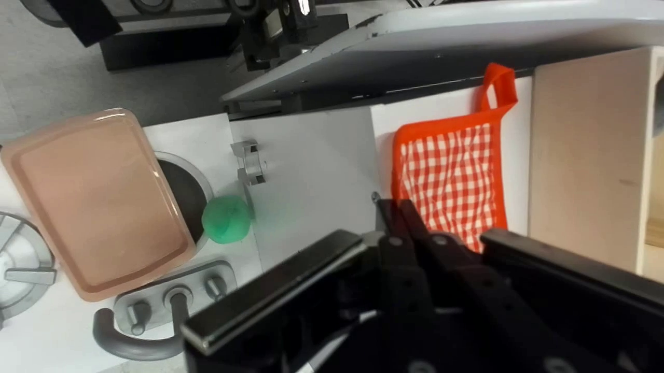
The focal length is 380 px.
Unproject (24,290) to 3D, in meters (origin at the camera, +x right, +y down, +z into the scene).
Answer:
(-0.365, 0.125, 0.453)

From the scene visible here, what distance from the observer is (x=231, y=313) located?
0.088 meters

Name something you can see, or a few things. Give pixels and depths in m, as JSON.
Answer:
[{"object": "oven mitt", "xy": [451, 176], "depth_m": 0.201}, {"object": "pink tray", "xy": [98, 202], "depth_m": 0.473}]

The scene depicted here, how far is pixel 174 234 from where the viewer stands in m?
0.511

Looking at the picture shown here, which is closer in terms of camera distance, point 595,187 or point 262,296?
point 262,296

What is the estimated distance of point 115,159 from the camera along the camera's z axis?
47.3cm

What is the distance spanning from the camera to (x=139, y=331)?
17.93 inches

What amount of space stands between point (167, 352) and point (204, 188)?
0.717 feet

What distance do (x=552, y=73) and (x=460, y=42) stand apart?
5.9 centimetres

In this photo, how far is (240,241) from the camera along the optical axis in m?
0.551

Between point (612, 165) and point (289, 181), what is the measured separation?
0.759 feet

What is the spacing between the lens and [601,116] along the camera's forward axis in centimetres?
19.5

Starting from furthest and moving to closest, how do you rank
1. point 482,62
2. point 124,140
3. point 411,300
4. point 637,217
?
point 124,140, point 482,62, point 637,217, point 411,300

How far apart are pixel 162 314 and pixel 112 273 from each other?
0.082 meters

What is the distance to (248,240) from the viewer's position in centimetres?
55.6

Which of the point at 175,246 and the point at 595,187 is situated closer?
the point at 595,187

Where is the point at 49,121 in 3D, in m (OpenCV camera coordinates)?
(-0.599, -0.138, 0.810)

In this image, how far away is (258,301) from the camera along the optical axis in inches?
3.61
